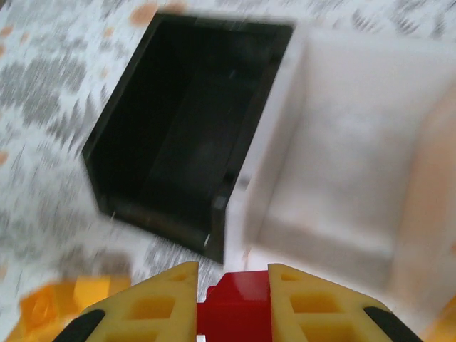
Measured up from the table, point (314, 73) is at 41 millimetres.
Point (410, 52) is 74 millimetres above the table.
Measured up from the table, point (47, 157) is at 0 millimetres.
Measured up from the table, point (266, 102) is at 78 millimetres.
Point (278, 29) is 79 millimetres above the table.
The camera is 237 millimetres above the table.
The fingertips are 140 millimetres off the table.
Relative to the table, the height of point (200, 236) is 45 millimetres.
